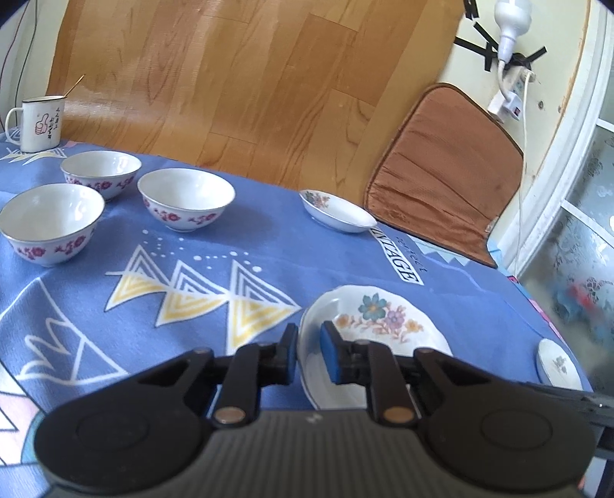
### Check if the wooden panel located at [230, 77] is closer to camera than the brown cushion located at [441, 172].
yep

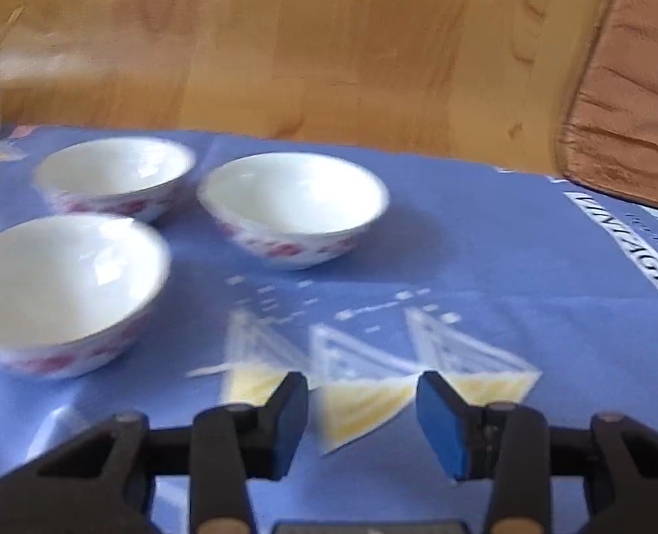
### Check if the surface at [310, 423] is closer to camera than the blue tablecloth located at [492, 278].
yep

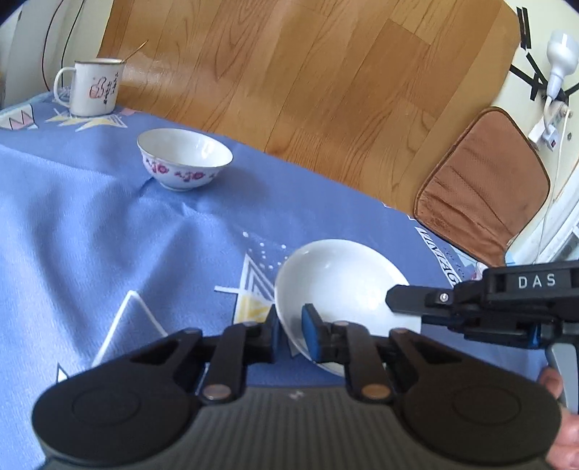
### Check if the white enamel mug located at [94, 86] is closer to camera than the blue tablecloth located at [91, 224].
nope

